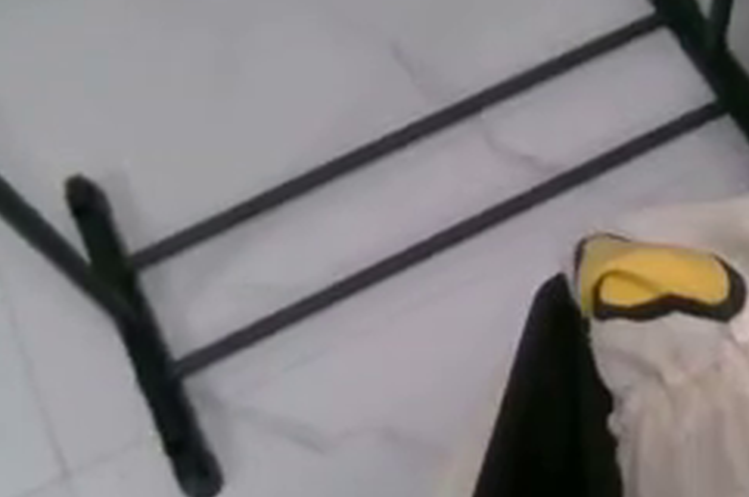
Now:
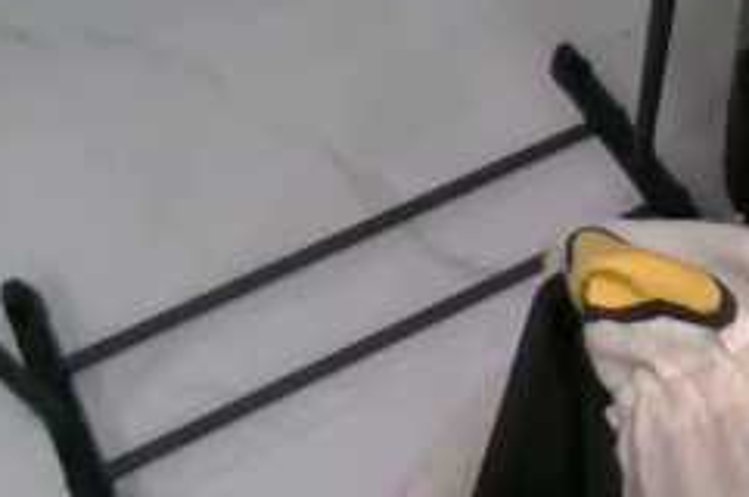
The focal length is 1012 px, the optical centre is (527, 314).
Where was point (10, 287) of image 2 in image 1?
[74, 184]
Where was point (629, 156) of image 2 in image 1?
[700, 50]
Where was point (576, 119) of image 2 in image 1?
[645, 10]
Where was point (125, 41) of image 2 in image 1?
out of view
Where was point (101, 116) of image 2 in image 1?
[156, 7]
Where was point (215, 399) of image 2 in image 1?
[280, 298]
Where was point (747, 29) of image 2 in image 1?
out of view
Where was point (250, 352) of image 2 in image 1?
[313, 251]
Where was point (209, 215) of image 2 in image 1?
[269, 111]
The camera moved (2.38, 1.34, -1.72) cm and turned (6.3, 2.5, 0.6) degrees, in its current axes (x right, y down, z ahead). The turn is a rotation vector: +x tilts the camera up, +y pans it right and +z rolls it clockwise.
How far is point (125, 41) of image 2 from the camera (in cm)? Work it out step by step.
In image 1: out of view, so can't triangulate
Depth by eye ~ 135.3 cm
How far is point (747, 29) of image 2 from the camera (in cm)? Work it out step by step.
In image 1: out of view, so can't triangulate
Depth by eye ~ 105.1 cm
